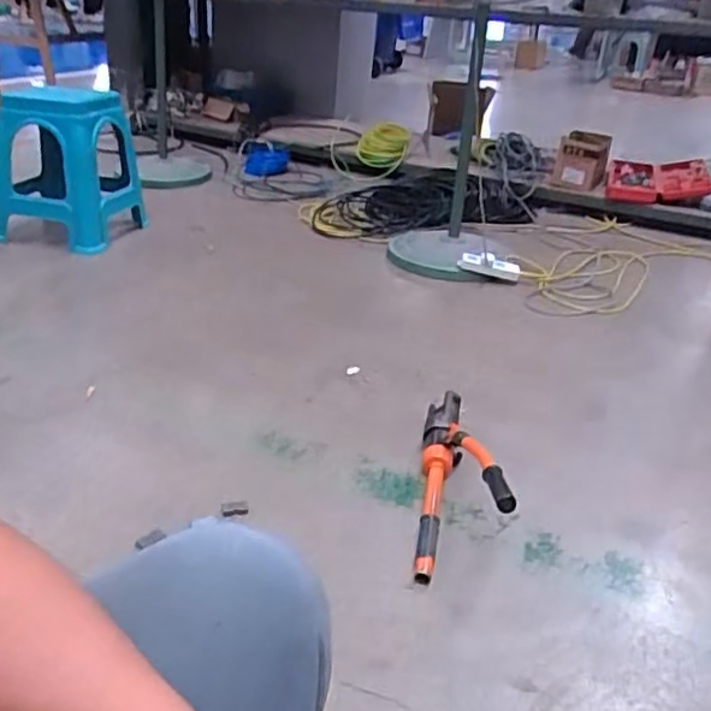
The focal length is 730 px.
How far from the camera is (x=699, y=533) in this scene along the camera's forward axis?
123.0 cm

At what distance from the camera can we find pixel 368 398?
59.26 inches

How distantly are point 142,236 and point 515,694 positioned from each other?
1819 millimetres

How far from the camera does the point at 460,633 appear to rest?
39.84 inches

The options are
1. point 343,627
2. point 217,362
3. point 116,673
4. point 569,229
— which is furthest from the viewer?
point 569,229

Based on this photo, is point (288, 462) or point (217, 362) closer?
point (288, 462)

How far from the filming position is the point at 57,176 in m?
2.08

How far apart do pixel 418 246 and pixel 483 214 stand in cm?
45.2

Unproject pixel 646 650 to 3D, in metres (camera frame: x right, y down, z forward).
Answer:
(0.385, 0.388, 1.002)

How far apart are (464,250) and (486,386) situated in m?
0.70

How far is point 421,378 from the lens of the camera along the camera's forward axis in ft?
5.17

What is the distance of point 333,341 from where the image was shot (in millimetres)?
1750

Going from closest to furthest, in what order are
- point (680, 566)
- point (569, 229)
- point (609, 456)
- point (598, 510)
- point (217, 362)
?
1. point (680, 566)
2. point (598, 510)
3. point (609, 456)
4. point (217, 362)
5. point (569, 229)

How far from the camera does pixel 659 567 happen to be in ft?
3.72

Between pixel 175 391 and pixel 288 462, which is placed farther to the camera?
pixel 175 391

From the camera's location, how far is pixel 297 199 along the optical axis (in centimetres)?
256.0

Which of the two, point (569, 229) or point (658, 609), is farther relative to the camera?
point (569, 229)

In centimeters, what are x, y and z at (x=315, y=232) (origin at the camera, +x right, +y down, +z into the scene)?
(-13.2, -40.9, 241.4)

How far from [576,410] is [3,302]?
1.40 m

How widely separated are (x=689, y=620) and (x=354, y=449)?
0.58 meters

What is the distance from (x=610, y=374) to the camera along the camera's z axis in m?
1.63

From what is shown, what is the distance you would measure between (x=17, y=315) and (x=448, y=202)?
56.63 inches

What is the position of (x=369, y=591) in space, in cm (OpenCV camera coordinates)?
(2.0, 33.1, 105.2)
